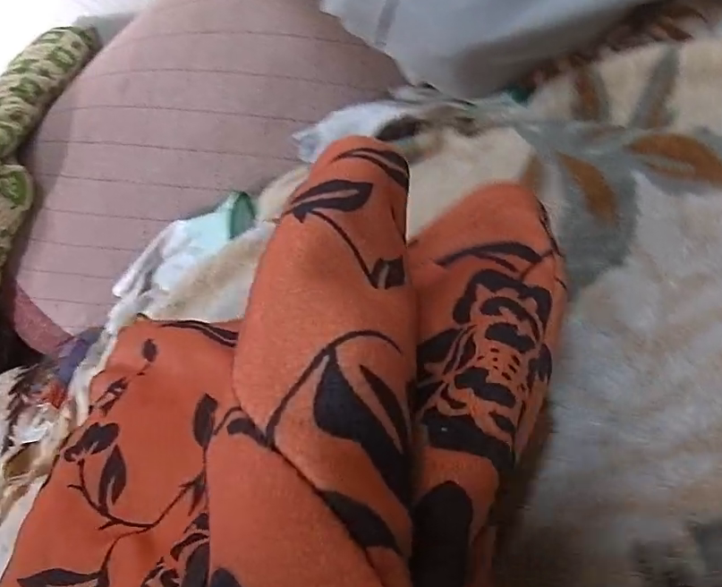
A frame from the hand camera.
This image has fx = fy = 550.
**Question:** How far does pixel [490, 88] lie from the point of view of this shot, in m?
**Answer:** around 0.294 metres

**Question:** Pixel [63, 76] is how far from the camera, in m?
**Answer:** around 0.550 metres

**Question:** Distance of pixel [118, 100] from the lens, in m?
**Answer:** around 0.440 metres

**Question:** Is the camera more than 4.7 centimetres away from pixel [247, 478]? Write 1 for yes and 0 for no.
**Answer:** 1

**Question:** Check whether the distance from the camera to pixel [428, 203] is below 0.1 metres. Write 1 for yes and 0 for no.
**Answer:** 0

